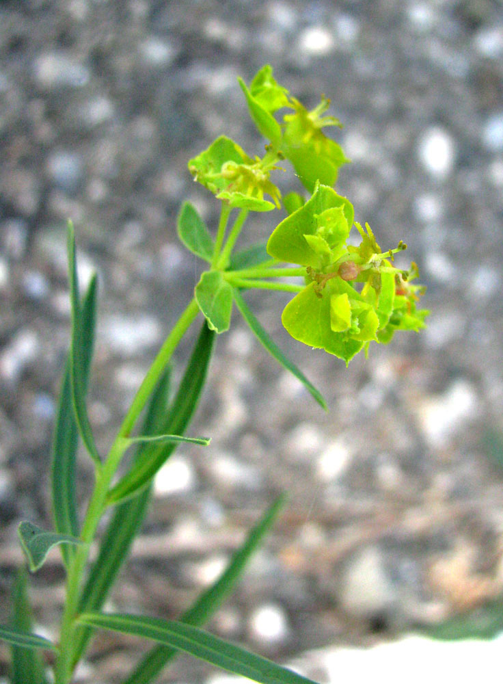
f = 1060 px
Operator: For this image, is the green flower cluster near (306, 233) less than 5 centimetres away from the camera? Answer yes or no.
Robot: No
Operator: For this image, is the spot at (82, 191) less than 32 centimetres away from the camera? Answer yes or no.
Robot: Yes
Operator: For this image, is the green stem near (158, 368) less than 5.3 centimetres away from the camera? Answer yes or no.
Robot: No
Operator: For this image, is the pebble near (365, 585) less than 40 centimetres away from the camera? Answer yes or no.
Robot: Yes
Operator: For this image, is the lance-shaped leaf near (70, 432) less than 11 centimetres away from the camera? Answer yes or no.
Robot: No
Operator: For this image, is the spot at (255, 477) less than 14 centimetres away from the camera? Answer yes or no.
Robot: No
